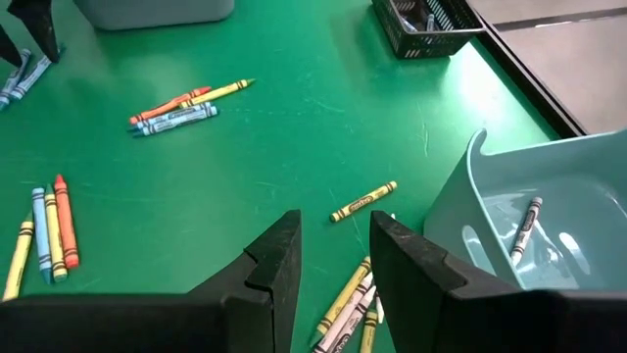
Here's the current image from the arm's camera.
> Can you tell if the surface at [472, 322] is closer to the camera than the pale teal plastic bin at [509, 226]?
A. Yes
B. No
A.
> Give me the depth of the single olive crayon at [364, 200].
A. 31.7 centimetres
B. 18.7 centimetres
A.
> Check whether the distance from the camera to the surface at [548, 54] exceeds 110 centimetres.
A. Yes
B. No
A.
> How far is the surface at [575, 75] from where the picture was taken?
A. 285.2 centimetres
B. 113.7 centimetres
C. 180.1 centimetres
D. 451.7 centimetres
C.
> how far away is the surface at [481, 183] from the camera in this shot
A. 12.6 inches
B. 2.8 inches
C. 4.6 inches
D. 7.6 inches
A.
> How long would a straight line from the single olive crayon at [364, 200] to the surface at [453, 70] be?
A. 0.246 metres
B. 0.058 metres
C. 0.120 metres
A.
